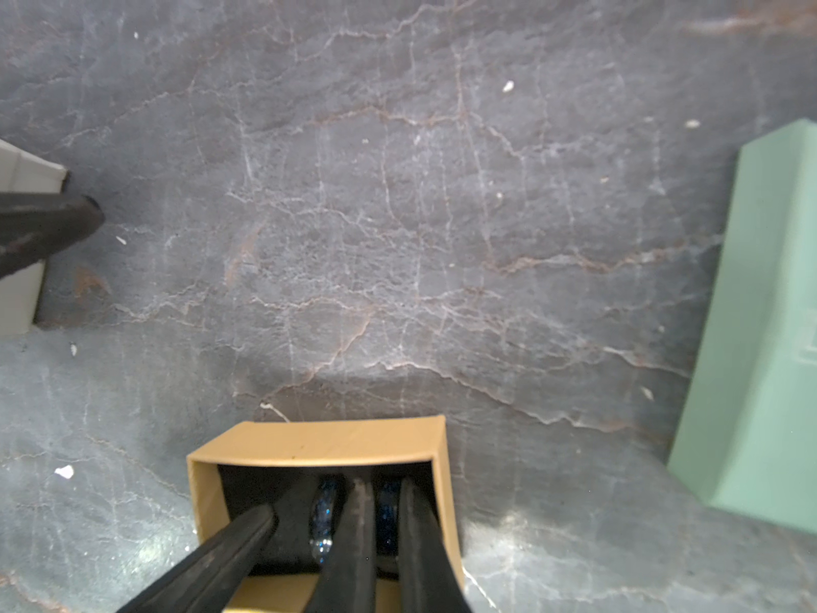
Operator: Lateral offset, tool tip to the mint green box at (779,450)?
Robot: 8.4 cm to the right to line up with the mint green box at (779,450).
